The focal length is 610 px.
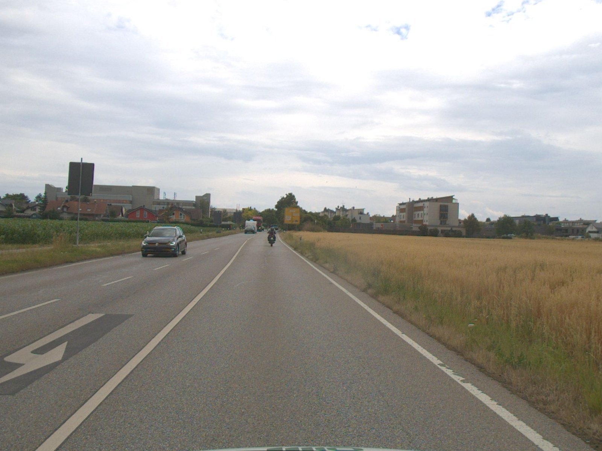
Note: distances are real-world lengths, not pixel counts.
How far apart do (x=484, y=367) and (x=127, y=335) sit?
4.76 metres

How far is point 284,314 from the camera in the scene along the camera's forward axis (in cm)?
1128

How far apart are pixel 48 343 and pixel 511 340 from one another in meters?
6.09

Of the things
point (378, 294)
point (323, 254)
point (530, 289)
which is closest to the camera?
point (530, 289)

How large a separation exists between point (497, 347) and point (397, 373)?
158 cm

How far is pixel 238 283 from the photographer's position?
56.4 ft

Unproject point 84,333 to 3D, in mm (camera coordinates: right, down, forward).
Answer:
(-3086, 1467, 8581)

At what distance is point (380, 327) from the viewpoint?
10.1m

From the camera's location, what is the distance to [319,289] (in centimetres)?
1642

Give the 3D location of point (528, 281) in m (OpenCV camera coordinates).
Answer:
(4.35, 1.03, 11.81)

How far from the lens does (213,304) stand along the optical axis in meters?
12.3

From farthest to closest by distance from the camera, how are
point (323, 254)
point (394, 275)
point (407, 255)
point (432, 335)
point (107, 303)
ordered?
point (323, 254)
point (407, 255)
point (394, 275)
point (107, 303)
point (432, 335)

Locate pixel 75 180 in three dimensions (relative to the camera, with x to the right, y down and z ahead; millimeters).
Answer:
(-11228, -2144, 29854)

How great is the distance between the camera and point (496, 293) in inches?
456

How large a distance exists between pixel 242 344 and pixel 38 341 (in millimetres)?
2715

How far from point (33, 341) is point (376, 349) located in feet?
15.0

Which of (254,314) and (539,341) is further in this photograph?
(254,314)

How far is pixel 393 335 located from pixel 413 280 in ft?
19.0

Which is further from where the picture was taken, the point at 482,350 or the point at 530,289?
the point at 530,289

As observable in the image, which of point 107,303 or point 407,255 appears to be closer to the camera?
point 107,303

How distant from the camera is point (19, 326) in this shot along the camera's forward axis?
9058 mm

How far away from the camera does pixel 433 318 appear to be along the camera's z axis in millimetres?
10163

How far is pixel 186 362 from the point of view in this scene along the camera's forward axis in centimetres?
697
